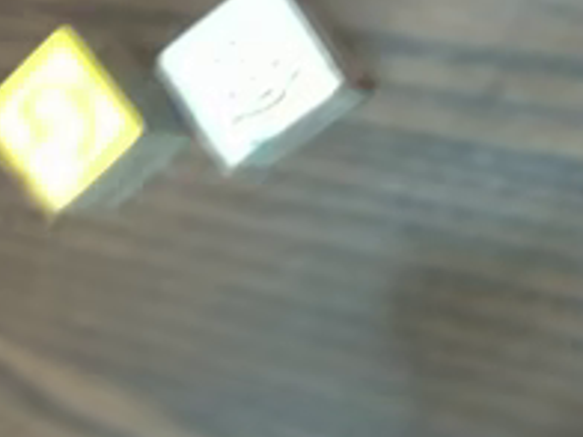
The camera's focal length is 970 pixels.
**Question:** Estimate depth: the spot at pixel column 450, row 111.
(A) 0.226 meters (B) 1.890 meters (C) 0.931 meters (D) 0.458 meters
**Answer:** (A)

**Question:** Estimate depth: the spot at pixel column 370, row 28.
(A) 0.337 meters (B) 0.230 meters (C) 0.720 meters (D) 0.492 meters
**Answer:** (B)

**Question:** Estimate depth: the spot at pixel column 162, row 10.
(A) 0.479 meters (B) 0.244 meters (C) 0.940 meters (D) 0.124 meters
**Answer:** (B)

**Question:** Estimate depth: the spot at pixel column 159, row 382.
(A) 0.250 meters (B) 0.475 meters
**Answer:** (A)

